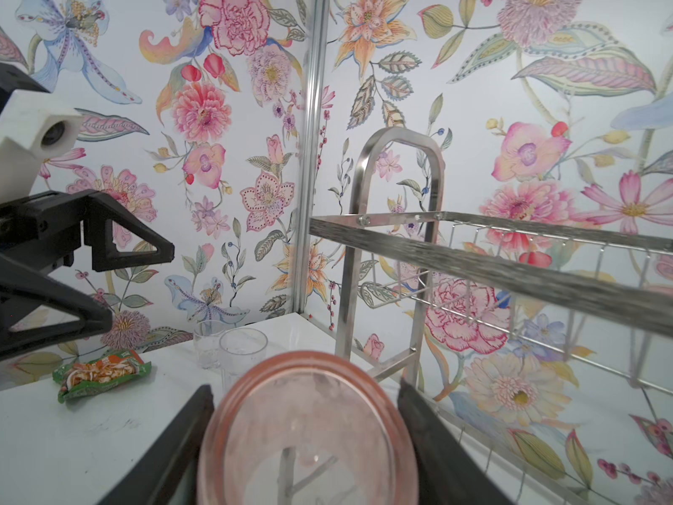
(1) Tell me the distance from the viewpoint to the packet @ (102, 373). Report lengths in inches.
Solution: 17.3 in
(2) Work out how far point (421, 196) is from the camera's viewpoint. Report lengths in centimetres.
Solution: 59.8 cm
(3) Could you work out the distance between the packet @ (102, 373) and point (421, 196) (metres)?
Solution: 0.656 m
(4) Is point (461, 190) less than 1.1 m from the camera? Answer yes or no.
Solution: yes
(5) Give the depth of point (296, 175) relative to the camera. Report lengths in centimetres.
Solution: 79.2 cm
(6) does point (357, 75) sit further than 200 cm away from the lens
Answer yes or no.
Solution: no
